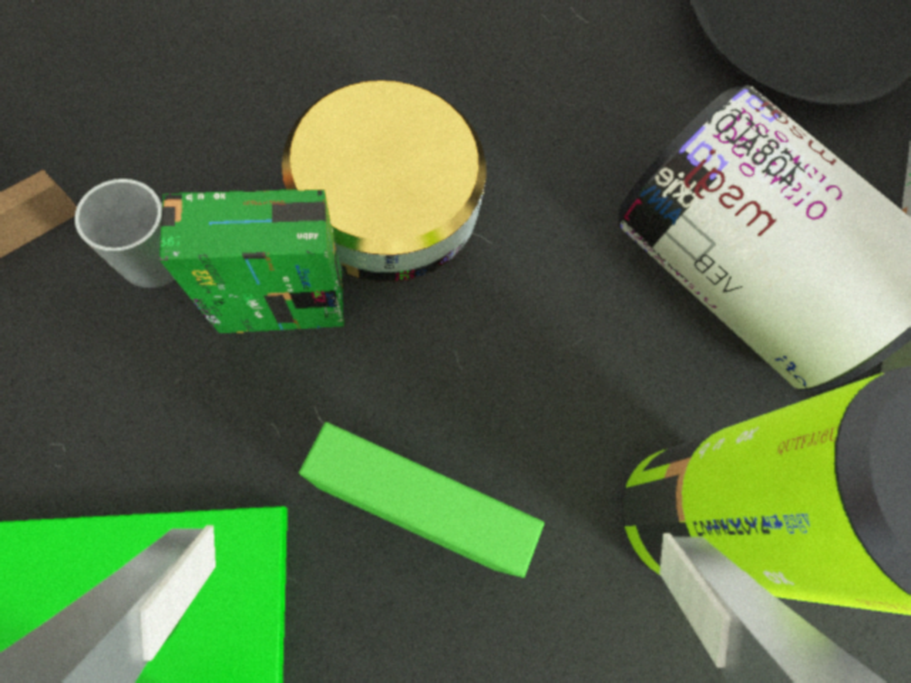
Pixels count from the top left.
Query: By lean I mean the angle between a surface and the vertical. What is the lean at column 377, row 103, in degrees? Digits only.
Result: 90
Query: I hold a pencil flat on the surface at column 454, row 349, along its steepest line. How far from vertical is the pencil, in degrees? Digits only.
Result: 90
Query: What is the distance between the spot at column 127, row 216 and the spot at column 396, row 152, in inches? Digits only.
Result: 5
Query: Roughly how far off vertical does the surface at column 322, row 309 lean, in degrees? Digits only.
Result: 0
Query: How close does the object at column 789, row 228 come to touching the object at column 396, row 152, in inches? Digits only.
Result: 2
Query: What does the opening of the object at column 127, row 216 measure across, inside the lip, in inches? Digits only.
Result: 1
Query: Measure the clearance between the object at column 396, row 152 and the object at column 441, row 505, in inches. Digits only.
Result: 3
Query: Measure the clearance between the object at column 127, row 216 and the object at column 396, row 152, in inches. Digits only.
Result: 2
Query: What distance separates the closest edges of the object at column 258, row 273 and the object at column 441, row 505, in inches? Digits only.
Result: 2
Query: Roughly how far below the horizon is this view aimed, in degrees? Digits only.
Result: 71
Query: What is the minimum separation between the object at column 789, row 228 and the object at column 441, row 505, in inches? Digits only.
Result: 5
